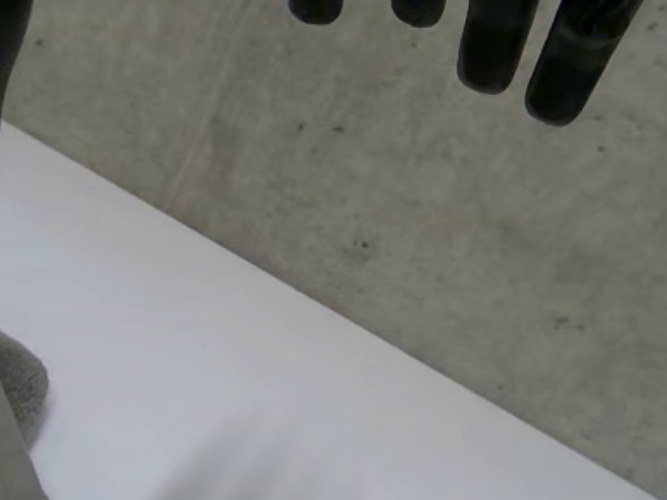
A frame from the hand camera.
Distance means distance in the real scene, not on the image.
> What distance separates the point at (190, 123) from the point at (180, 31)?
0.09 metres.
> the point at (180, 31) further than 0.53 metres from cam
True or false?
True.
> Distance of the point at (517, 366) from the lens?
0.68 metres.
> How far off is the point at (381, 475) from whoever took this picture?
0.52 metres.
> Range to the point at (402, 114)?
0.66 metres.
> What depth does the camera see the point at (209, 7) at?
0.68 metres.
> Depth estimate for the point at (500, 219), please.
0.66 metres.
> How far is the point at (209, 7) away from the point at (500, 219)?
0.36 metres.
